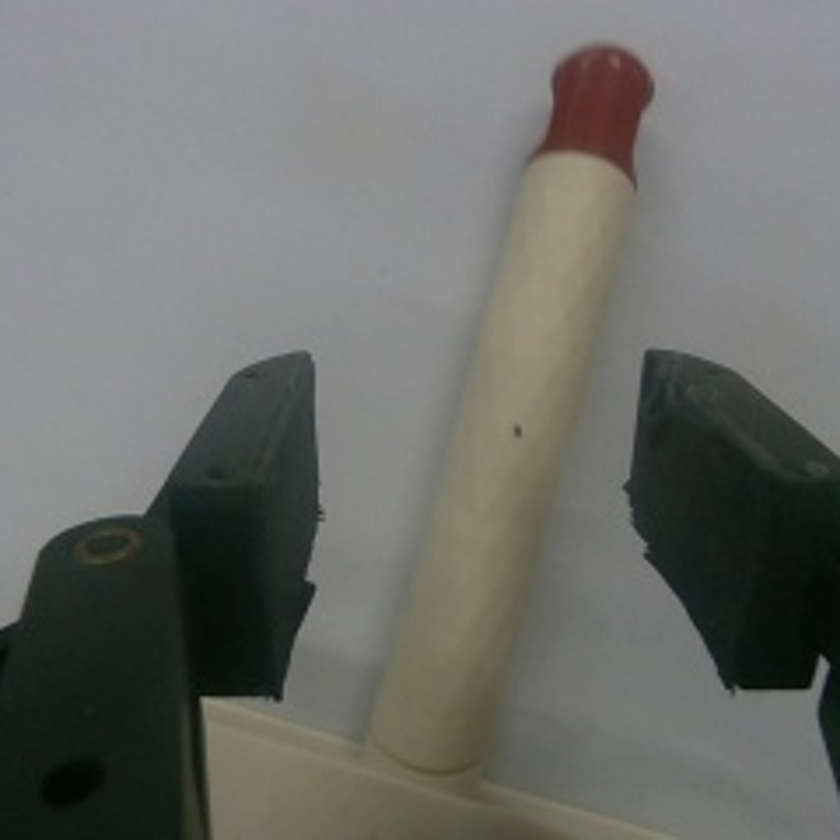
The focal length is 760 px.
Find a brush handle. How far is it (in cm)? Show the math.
Pixel: (533, 344)
Endpoints: (421, 772), (608, 50)
Size in the image = sqrt((608 - 421)^2 + (772 - 50)^2) = 746 px
True size: about 14.0 cm
Depth = focal length * true size / size in the image = 760 * 14.0 / 746 = 14.3 cm
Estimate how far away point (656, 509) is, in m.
0.093
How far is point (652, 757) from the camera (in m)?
0.137
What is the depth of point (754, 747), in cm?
13.7
